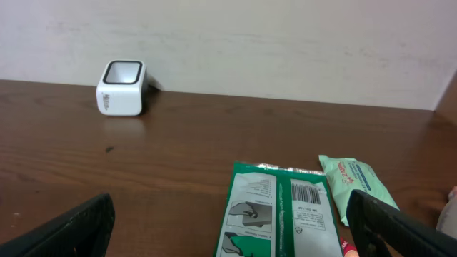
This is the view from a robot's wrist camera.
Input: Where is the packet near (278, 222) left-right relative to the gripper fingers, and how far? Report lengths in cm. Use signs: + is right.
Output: 6.0
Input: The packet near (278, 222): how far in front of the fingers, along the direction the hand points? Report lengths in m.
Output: 0.127
